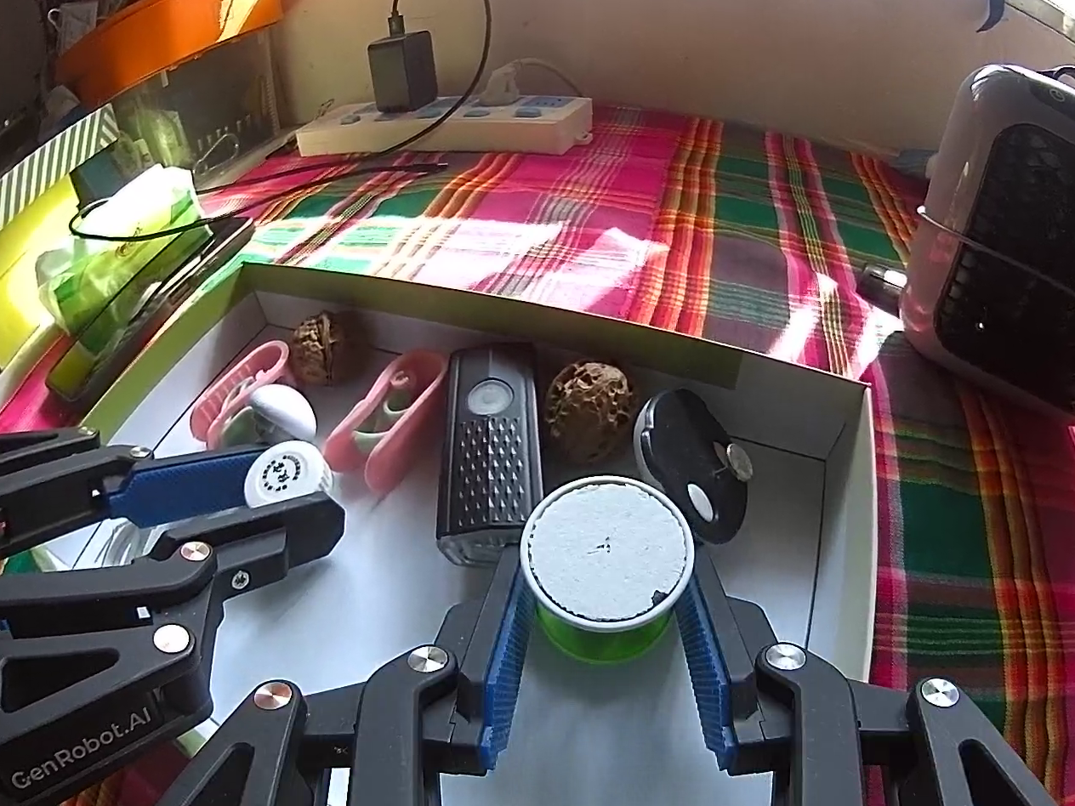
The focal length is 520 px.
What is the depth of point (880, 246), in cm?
26.2
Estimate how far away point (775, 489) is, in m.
0.150
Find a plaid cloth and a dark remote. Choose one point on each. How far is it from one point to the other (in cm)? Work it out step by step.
Plaid cloth: pixel (1016, 584), depth ≈ 12.7 cm
Dark remote: pixel (491, 453), depth ≈ 13.0 cm
Offset across the image ≈ 17.1 cm
Depth offset = 13.0 - 12.7 = 0.3 cm
Distance = sqrt(offset across the image^2 + depth offset^2) = sqrt(17.1^2 + 0.3^2) = 17.1 cm
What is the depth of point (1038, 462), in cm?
15.9
